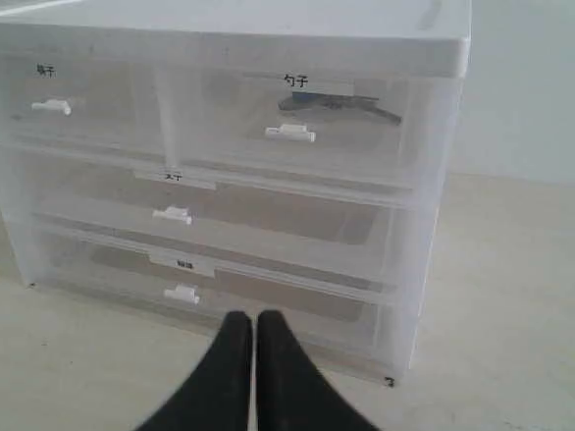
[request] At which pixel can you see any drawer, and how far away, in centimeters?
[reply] (241, 123), 31.1 centimeters
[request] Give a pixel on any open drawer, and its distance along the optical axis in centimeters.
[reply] Open drawer not visible.
